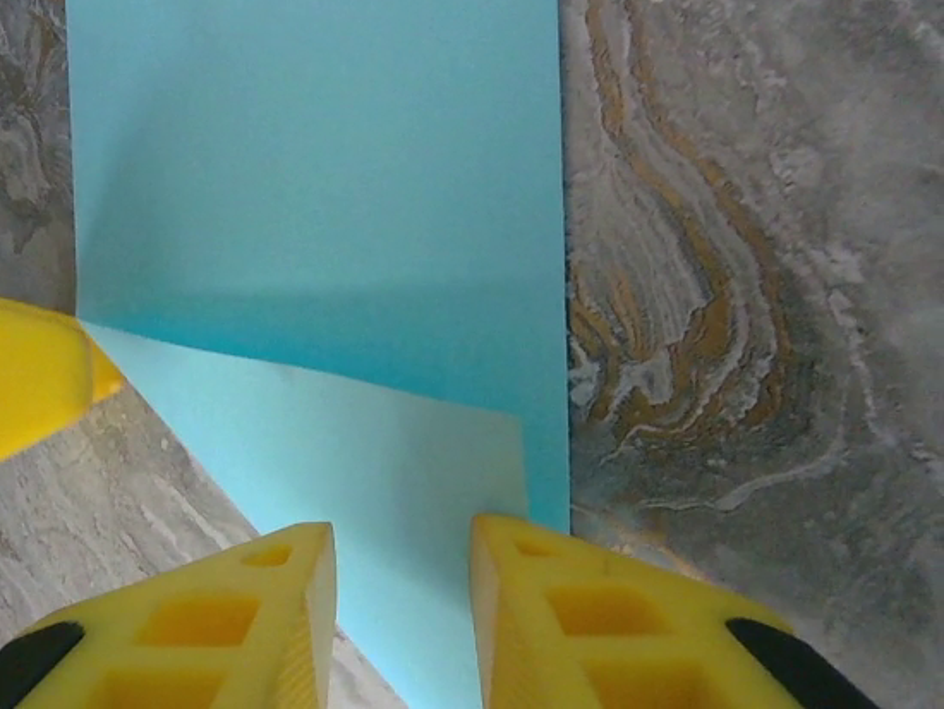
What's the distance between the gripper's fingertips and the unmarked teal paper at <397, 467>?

36 millimetres

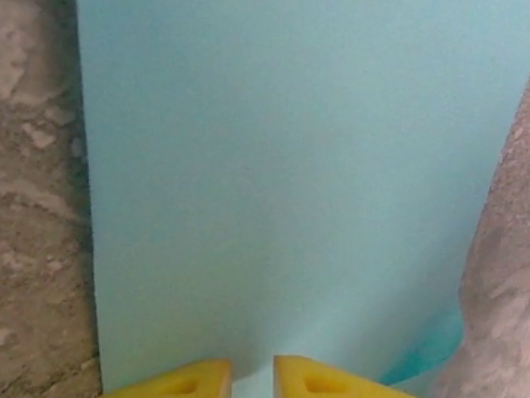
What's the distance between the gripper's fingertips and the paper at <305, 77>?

51 millimetres

